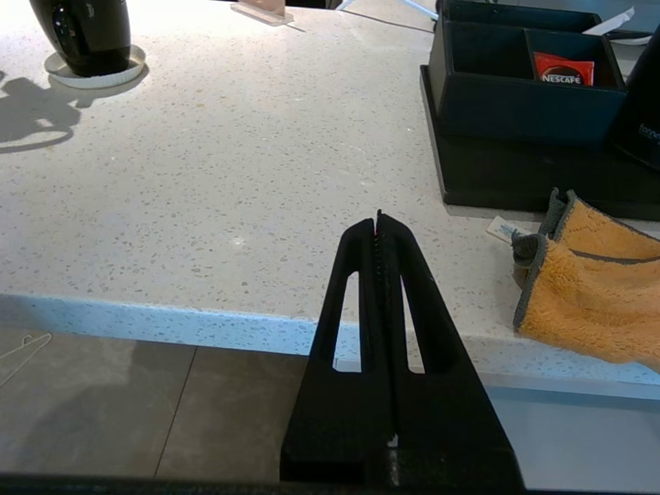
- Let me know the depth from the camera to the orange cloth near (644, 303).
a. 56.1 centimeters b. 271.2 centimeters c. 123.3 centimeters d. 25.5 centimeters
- d. 25.5 centimeters
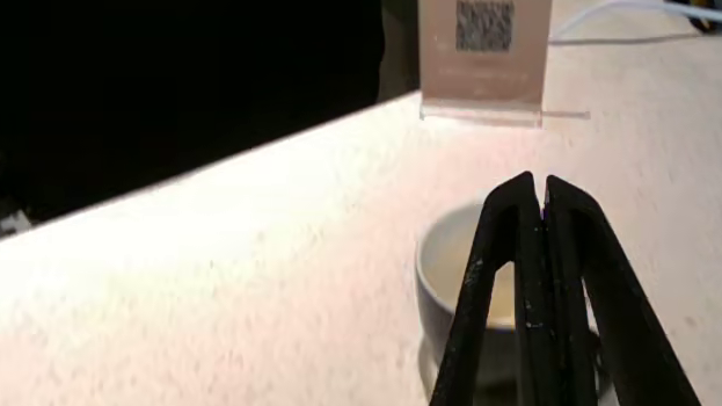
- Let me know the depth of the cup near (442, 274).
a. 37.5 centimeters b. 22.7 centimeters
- a. 37.5 centimeters
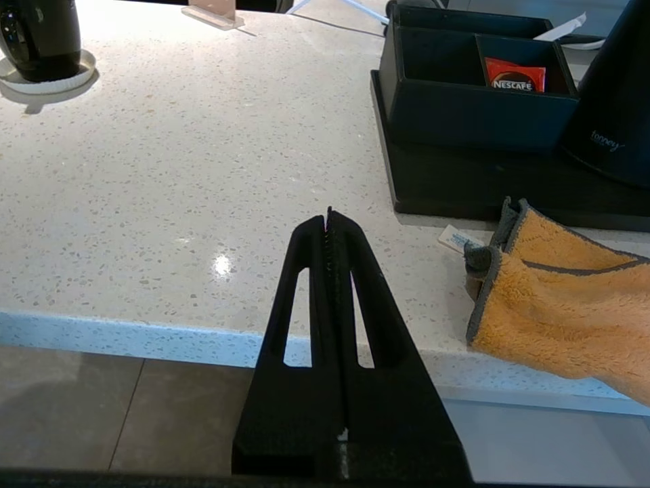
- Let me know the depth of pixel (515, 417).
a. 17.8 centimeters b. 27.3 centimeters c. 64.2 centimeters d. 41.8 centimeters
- c. 64.2 centimeters
